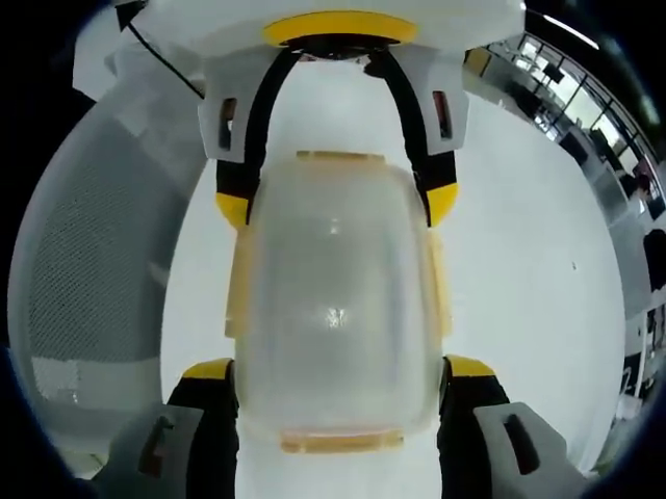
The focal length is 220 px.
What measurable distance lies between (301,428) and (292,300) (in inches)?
3.43

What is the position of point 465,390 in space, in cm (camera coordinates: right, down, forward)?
(5.4, 5.6, 6.7)

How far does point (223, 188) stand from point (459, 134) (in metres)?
0.129

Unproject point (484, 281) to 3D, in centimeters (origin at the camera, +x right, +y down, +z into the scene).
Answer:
(15.6, 2.6, 19.5)

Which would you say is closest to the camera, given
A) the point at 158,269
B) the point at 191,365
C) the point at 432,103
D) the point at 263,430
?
the point at 432,103

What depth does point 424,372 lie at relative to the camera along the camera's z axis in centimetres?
12.5

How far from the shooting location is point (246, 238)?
5.73 inches

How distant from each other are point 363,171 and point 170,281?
0.691 ft

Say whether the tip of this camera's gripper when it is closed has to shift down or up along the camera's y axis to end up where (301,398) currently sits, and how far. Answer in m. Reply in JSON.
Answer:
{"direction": "down", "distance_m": 0.034}

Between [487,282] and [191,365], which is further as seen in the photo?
[487,282]

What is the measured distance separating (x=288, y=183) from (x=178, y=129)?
20.3 cm

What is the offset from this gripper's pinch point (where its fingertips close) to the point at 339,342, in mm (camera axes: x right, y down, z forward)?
(-9, 0, 6)

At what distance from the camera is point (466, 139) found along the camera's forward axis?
0.286 meters

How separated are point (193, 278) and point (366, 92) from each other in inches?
15.41

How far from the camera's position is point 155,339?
162 millimetres

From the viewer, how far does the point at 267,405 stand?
0.111 meters

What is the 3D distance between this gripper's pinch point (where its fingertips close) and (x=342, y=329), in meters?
0.015

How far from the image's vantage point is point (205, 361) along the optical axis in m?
0.151

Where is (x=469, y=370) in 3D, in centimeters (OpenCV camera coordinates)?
(6.3, 5.4, 8.0)

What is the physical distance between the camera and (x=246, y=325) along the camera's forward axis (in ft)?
0.423

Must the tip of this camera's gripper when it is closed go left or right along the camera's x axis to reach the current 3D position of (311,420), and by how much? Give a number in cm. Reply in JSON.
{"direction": "left", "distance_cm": 2.7}

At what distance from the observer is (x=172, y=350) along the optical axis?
149 millimetres

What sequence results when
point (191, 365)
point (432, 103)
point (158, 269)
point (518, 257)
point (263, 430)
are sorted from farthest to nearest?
point (518, 257) > point (158, 269) > point (191, 365) > point (263, 430) > point (432, 103)

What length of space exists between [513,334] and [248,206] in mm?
282

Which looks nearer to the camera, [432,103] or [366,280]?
[432,103]

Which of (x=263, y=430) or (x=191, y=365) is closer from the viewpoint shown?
(x=263, y=430)

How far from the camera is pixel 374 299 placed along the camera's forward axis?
0.479ft
